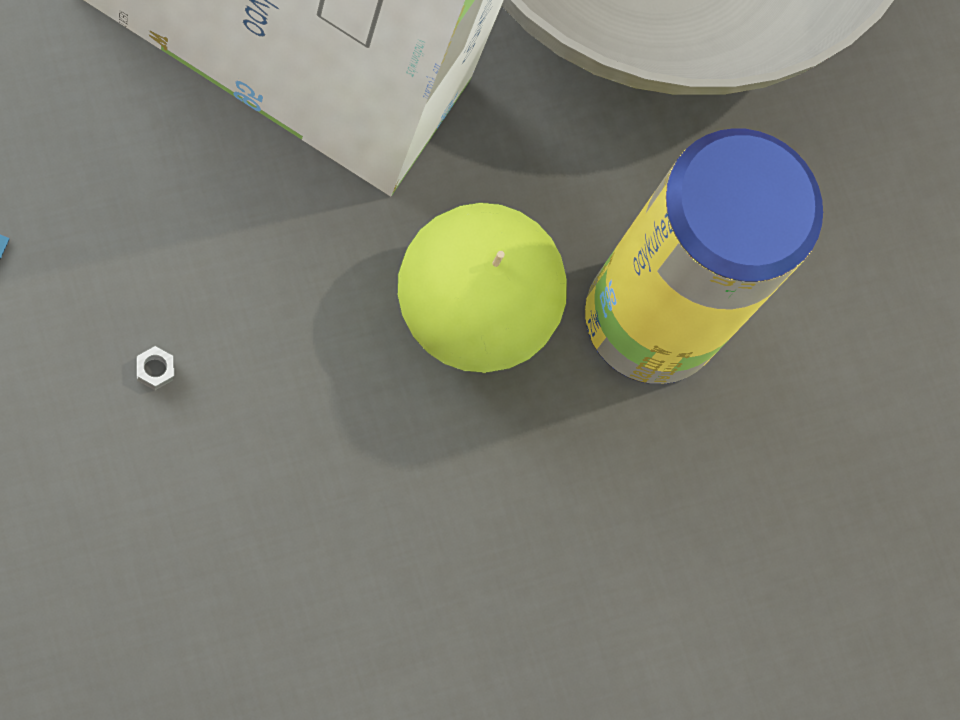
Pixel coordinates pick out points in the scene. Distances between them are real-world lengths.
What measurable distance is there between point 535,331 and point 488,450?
5.6 cm

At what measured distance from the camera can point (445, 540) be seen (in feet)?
2.721

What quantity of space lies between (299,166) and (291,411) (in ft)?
0.315

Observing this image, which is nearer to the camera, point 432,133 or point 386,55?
point 386,55

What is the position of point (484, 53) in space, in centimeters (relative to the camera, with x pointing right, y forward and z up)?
(0.2, 88.6, 11.9)

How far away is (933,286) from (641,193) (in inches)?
4.75

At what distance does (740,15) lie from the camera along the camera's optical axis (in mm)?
901

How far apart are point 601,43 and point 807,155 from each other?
0.094 m

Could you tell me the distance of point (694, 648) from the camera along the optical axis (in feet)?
2.735

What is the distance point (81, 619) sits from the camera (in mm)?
799

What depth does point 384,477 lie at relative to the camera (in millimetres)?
832

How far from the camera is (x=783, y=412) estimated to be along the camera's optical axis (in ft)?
2.838

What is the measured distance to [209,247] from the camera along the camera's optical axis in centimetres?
84.5

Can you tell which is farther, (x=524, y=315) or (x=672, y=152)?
(x=672, y=152)

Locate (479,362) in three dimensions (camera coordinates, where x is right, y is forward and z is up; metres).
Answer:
(0.000, 0.814, -0.001)

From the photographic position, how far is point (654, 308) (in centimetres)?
78.6

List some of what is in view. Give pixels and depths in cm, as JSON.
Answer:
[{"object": "nut", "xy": [161, 357], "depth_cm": 82.5}]

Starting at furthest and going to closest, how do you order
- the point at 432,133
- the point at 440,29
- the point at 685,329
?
the point at 432,133 > the point at 685,329 > the point at 440,29
